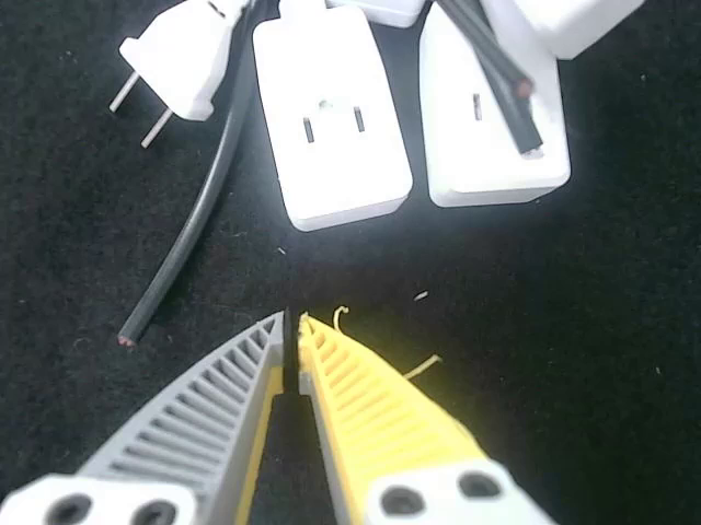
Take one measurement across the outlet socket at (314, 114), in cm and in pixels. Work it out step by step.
Actual size ≈ 3.1 cm
Endpoints: (267, 125), (391, 97)
Apparent size = √((391 - 267)² + (125 - 97)²) = 127 px
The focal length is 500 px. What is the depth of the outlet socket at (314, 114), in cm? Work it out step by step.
Distance = focal length · actual size / apparent size = 500 · 3.1 / 127 = 12.2 cm
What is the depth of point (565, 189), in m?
0.137
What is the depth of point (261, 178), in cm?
13.5
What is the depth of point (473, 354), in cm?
13.3
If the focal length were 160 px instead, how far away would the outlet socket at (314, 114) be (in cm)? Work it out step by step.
Distance = focal length · actual size / apparent size = 160 · 3.1 / 127 = 3.9 cm
